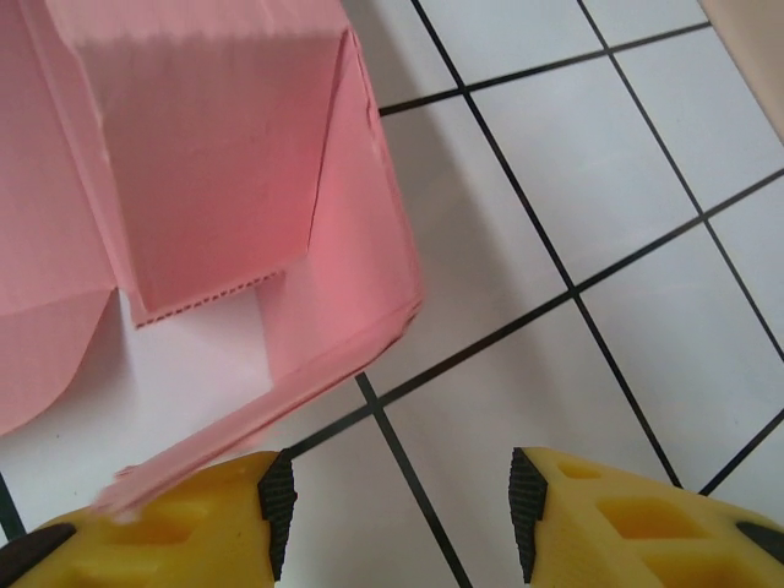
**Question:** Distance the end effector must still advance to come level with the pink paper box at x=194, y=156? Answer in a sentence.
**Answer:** The forward offset of the pink paper box at x=194, y=156 from the gripper's fingertips along the tool axis is 1 cm.

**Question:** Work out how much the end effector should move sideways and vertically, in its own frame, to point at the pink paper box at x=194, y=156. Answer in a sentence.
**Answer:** The in-plane displacement from the gripper axis to the pink paper box at x=194, y=156 amounts to 3 cm to the left and 6 cm up.

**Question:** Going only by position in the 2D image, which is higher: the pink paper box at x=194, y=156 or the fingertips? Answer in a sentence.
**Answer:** The pink paper box at x=194, y=156 is higher in the 2D image.

